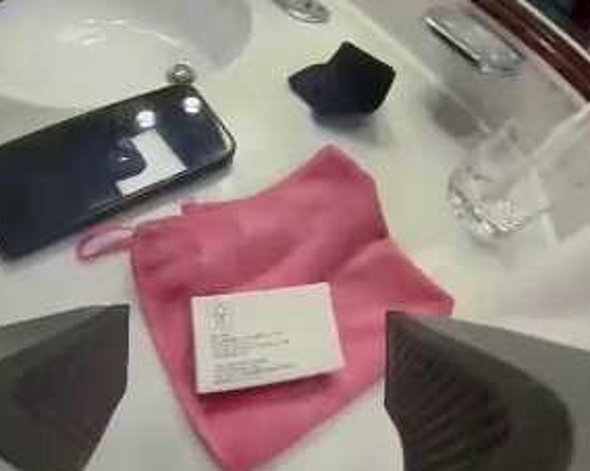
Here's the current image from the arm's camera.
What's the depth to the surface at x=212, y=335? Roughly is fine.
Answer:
around 5 inches
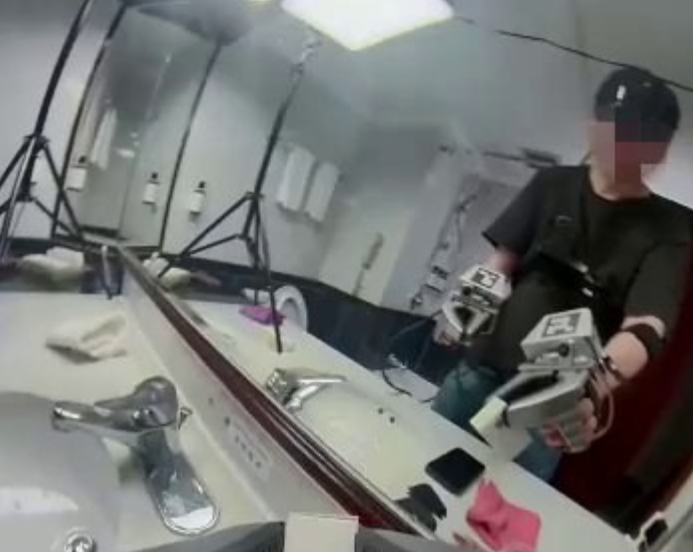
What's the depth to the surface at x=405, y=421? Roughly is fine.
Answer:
around 26 inches
